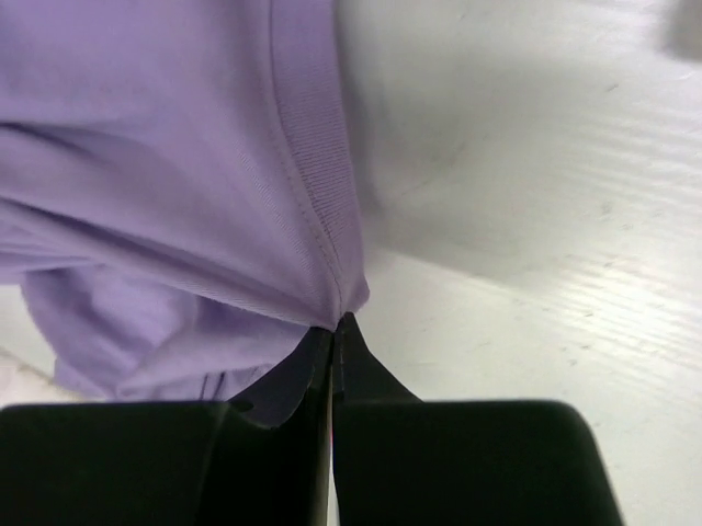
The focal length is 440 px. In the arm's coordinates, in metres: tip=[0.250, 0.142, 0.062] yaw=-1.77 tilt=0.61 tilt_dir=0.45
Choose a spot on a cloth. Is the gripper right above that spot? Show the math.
Cloth: pixel (181, 225)
Spot straight below the gripper: (364, 292)
Gap right in the image ≈ -0.079 m
Gap up in the image ≈ 0.022 m
Image right, in the arm's axes = (cos(yaw), sin(yaw)) = (cos(-1.77), sin(-1.77)) = (-0.198, -0.980)
Image up, in the arm's axes = (-sin(yaw), cos(yaw)) = (0.980, -0.198)
Move = gap right × image right + gap up × image up = -0.079 × (-0.198, -0.980) + 0.022 × (0.980, -0.198) = (0.037, 0.073) m
Target = tip + move = (0.250, 0.142) + (0.037, 0.073) = (0.287, 0.215) m
Distance to move = √(0.037² + 0.073²) = 0.082 m
Lined up (within 0.02 m)? 0.082 ≥ 0.02, so no
